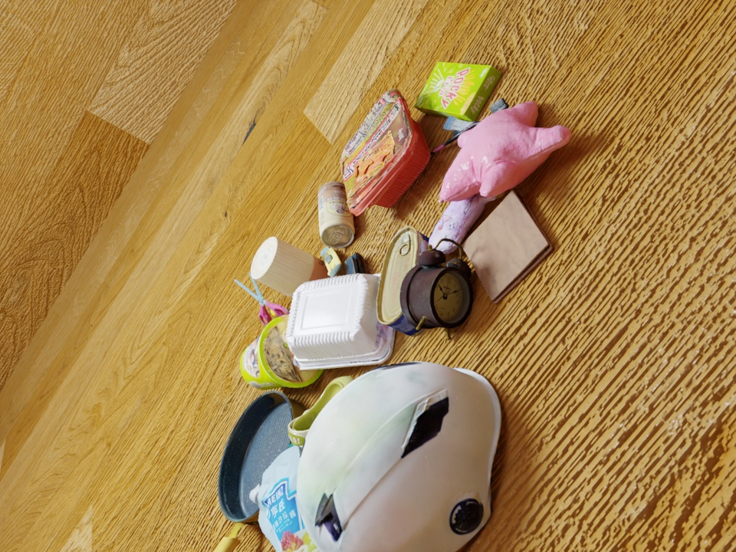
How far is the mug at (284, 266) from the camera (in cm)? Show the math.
Edges: (261, 244), (327, 276)
Real span ≈ 12.6 cm
Span in the image = √((327 − 261)² + (276 − 244)²) = 73 px
Focal length ≈ 700 px
Depth = focal length × real span ÷ span in the image = 700 × 12.6 ÷ 73 = 120.8 cm
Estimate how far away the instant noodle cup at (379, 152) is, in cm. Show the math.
Edges: (415, 121), (350, 212)
Real span ≈ 17.7 cm
Span in the image = √((415 − 350)² + (212 − 121)²) = 112 px
Depth = focal length × real span ÷ span in the image = 700 × 17.7 ÷ 112 = 110.6 cm
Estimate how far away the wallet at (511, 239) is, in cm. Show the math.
Edges: (475, 271), (533, 218)
Real span ≈ 9.6 cm
Span in the image = √((533 − 475)² + (271 − 218)²) = 79 px
Depth = focal length × real span ÷ span in the image = 700 × 9.6 ÷ 79 = 85.1 cm
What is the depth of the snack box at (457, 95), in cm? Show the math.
Edges: (415, 106), (500, 74)
Real span ≈ 14.2 cm
Span in the image = √((500 − 415)² + (106 − 74)²) = 91 px
Depth = focal length × real span ÷ span in the image = 700 × 14.2 ÷ 91 = 109.2 cm
